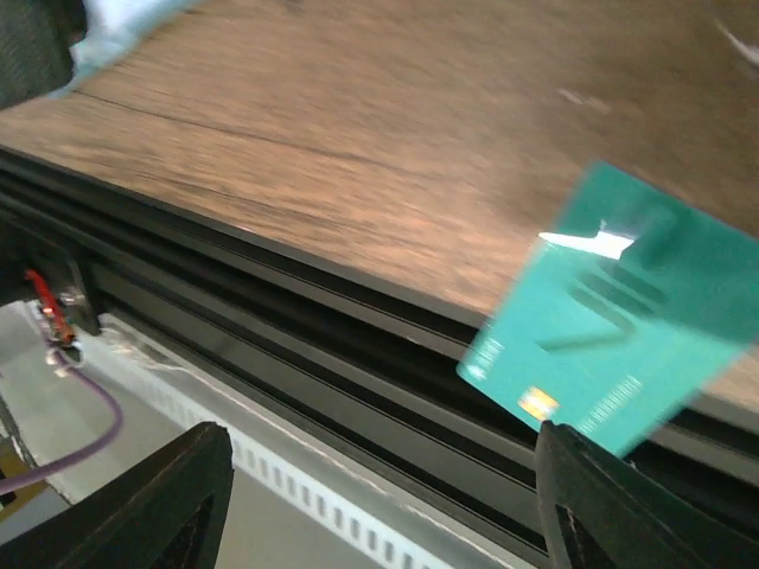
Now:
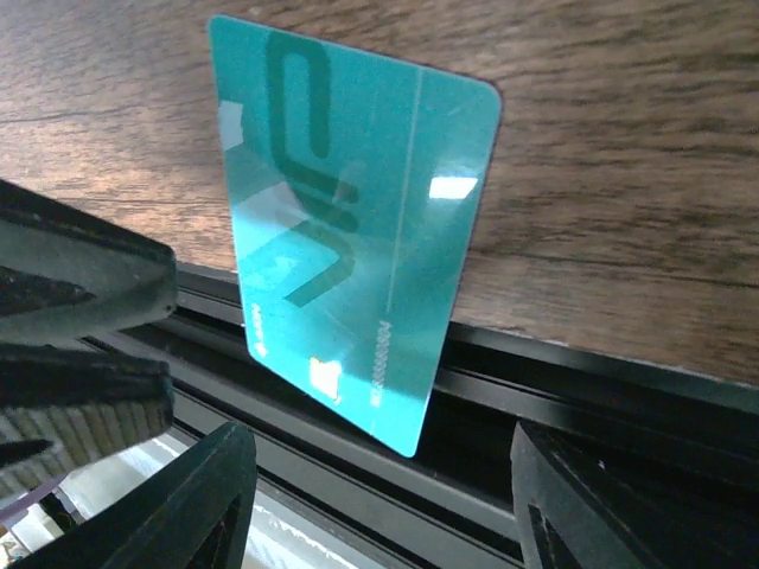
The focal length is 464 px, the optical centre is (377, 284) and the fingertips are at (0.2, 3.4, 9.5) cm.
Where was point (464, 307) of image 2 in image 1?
[721, 386]
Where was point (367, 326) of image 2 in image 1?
[613, 378]
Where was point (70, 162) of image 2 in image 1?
[326, 189]
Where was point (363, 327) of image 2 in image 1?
[608, 378]
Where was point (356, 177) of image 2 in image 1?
[672, 290]
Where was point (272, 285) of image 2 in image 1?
[527, 331]
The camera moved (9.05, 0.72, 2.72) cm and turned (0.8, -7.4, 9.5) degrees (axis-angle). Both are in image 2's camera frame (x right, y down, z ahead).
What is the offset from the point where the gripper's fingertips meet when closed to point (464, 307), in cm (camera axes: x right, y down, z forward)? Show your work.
Same point in image 1: (721, 386)
Lens distortion: small
Without the rotation = (721, 386) rotated by (-0.8, 7.4, -9.5) degrees = (840, 335)
Shift in x = 840 − 464 = 376 px
Pixels from centre = 840 − 377 = 463 px
Depth = (focal length × move right − pixels from centre × move ahead) / shift = (464 × 9.05 − 463 × 2.72) / 376 = (4199.2 − 1259.36) / 376 = 2939.84 / 376 = 7.8 cm
Right of the camera = (x − centre x) × depth / focal length = (464 − 377) × 7.8 / 464 = 1.5 cm
Down from the camera = (y − centre y) × depth / focal length = (307 − 284) × 7.8 / 464 = 0.4 cm
From the fingertips = (right, down, depth) − fingertips = (1.5, 0.4, 7.8) − (0.2, 3.4, 9.5) = (1.3, -3.0, -1.7) cm
Between the fingers? no
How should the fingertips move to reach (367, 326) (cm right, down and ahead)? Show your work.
Same point in image 1: (613, 378)
Lens distortion: small
Without the rotation = (613, 378) rotated by (-0.8, 7.4, -9.5) degrees = (709, 344)
Shift in x = 709 − 367 = 342 px
Pixels from centre = 709 − 377 = 332 px
Depth = (focal length × move right − pixels from centre × move ahead) / shift = (464 × 9.05 − 332 × 2.72) / 342 = (4199.2 − 903.04) / 342 = 3296.16 / 342 = 9.6 cm
Right of the camera = (x − centre x) × depth / focal length = (367 − 377) × 9.6 / 464 = -0.2 cm
Down from the camera = (y − centre y) × depth / focal length = (326 − 284) × 9.6 / 464 = 0.9 cm
From the fingertips = (right, down, depth) − fingertips = (-0.2, 0.9, 9.6) − (0.2, 3.4, 9.5) = (-0.4, -2.5, 0.1) cm
Between the fingers? no
